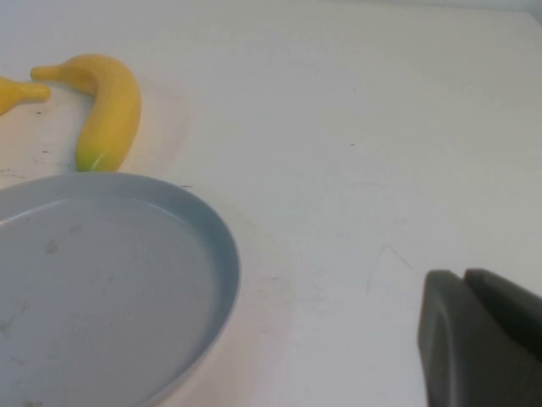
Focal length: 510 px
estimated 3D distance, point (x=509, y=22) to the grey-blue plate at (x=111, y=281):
655 mm
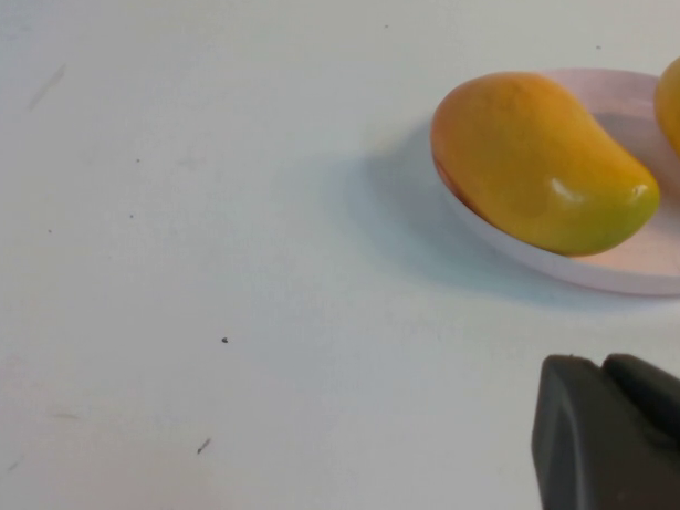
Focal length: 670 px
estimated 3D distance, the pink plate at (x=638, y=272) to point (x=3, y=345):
269 mm
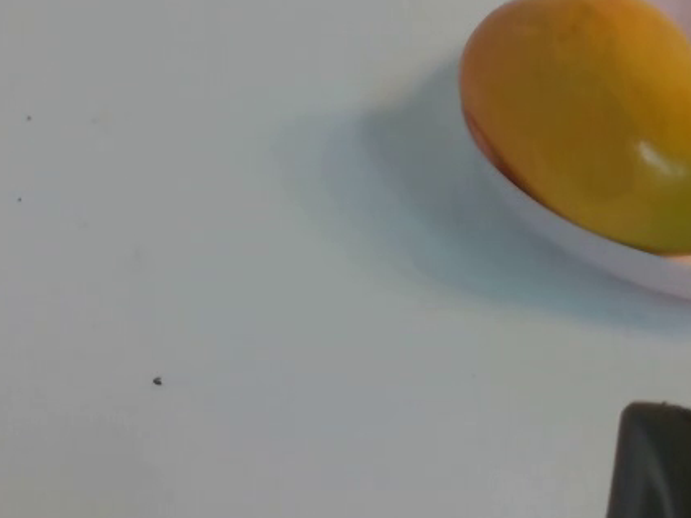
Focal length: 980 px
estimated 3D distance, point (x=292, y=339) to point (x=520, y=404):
69 mm
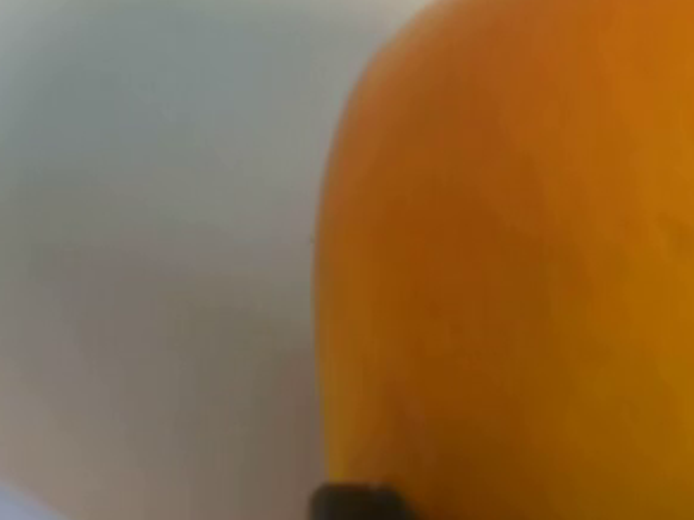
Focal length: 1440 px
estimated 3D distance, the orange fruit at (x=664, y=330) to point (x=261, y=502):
77 mm
